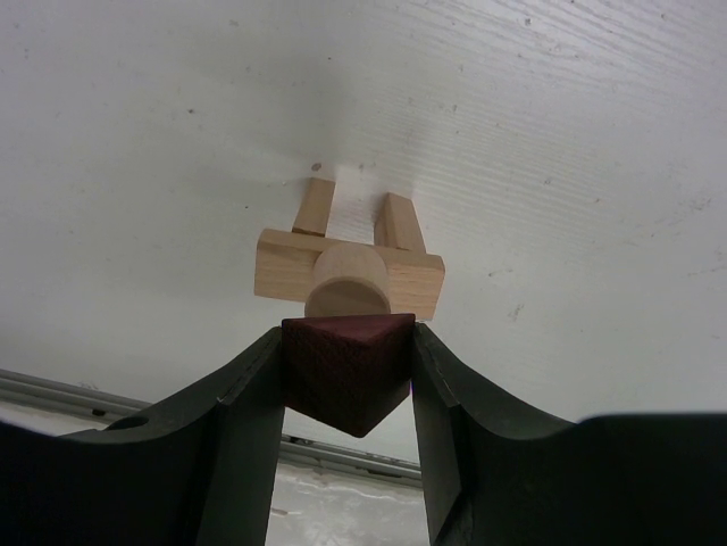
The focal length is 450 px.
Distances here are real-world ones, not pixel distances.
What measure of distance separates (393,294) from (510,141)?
11.9cm

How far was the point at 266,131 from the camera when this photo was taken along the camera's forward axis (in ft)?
0.780

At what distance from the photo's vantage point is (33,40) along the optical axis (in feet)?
0.710

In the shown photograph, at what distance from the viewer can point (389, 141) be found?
0.241 metres

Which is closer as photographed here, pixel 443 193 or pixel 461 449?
pixel 461 449

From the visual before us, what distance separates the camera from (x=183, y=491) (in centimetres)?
6.3

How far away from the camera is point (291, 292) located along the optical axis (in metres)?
0.182

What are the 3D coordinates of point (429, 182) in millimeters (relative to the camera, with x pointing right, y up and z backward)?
(36, 52, -252)

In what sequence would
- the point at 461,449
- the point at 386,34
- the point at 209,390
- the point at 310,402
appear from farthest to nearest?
the point at 386,34 > the point at 310,402 > the point at 209,390 > the point at 461,449

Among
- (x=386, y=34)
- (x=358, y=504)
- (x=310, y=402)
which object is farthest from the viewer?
(x=358, y=504)

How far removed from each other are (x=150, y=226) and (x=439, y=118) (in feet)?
0.578

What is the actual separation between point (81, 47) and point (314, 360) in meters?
0.205

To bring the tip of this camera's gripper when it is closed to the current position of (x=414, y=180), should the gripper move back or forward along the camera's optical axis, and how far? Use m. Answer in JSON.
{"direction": "forward", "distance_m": 0.102}

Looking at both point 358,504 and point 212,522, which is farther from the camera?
point 358,504

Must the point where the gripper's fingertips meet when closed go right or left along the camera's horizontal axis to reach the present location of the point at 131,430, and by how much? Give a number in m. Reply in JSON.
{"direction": "left", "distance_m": 0.030}

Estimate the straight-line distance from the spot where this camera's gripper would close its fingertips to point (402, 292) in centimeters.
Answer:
4.1

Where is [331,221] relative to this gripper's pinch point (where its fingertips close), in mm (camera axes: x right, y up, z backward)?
(-15, 51, -113)

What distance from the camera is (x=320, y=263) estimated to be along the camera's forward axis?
0.166 metres

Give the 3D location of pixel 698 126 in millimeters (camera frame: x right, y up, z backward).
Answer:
(178, 80, -237)

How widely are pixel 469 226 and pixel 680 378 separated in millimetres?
204

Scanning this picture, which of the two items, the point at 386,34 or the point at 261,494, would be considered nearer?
the point at 261,494

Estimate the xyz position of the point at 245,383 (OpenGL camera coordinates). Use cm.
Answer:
(-2.5, -2.3, -9.5)

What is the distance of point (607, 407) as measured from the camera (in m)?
0.334

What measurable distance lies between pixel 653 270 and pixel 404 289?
19.1 cm

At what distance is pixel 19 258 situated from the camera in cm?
27.3

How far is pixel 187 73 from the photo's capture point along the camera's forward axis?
8.81 inches

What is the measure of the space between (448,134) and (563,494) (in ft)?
0.722
